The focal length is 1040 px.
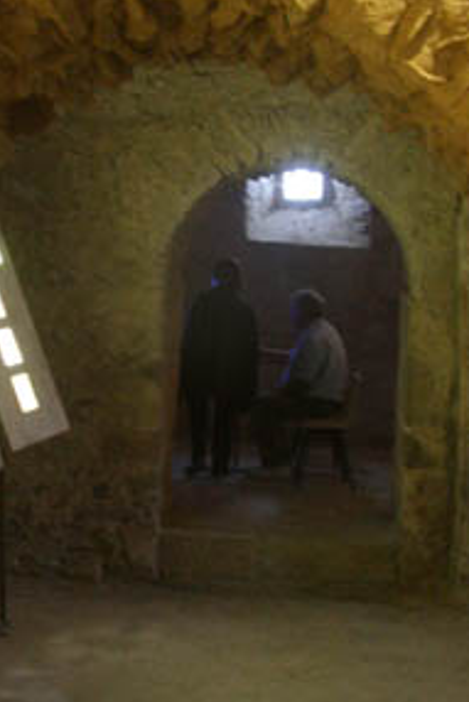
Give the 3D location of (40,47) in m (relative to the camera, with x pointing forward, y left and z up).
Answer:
(2.17, 0.41, 0.65)

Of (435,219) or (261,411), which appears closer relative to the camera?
(435,219)

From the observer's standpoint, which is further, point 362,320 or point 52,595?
point 362,320

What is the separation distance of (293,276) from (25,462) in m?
4.74

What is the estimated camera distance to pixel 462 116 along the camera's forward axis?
1931 mm

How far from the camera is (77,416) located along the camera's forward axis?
6095mm

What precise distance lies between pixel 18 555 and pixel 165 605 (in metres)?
0.99

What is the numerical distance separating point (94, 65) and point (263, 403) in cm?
584

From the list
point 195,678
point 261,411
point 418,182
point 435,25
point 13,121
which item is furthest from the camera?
point 261,411

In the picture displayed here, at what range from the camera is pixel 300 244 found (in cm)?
1029

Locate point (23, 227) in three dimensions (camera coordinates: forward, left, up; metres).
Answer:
(6.00, 1.24, 0.73)

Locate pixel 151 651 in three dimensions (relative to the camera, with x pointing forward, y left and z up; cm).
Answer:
(519, 42, -148)

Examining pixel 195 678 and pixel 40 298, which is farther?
pixel 40 298

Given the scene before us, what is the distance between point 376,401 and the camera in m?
10.5

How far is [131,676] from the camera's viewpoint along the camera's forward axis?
4.86 metres

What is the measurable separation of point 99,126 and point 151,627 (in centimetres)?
278

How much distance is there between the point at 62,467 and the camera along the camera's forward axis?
20.1 feet

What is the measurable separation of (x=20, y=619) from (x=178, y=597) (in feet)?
3.15

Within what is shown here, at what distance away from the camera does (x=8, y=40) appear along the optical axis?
82.3 inches

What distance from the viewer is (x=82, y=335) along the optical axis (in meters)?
6.04

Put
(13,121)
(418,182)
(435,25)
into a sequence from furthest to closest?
1. (418,182)
2. (13,121)
3. (435,25)

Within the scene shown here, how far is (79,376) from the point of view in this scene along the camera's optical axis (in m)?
6.07

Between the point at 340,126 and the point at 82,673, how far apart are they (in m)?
3.14
